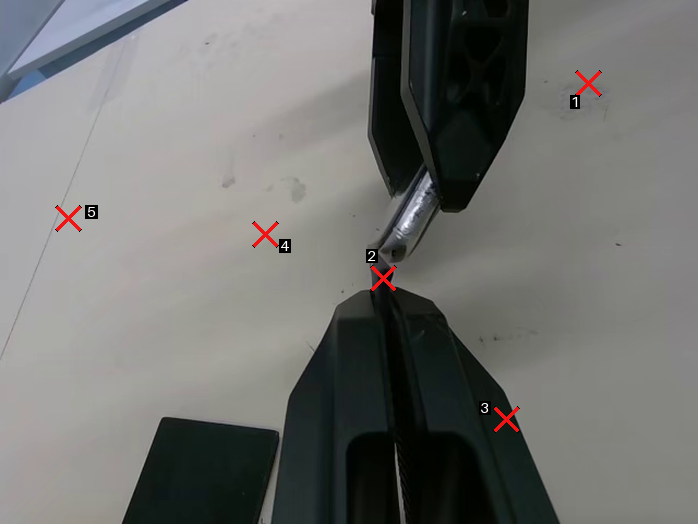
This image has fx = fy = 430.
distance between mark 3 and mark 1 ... 18.7 cm
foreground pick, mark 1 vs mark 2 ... Mark 2
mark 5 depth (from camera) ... 31.7 cm
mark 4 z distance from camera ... 21.8 cm
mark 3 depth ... 6.3 cm
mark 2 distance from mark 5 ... 31.4 cm
